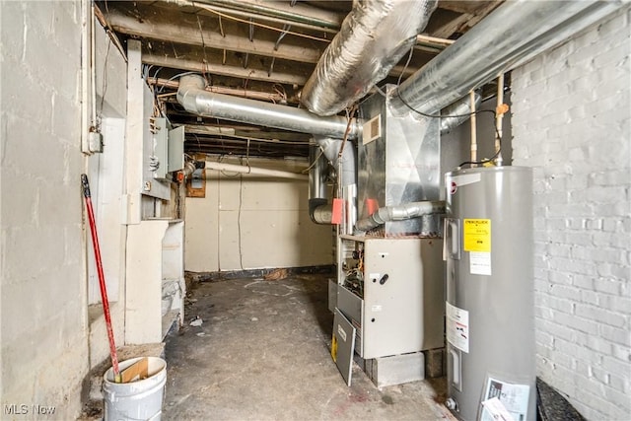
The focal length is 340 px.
### Depth-wise, the red pole leaning on wall or the exposed ceiling beam at x=221, y=69: which comes first?
red pole leaning on wall

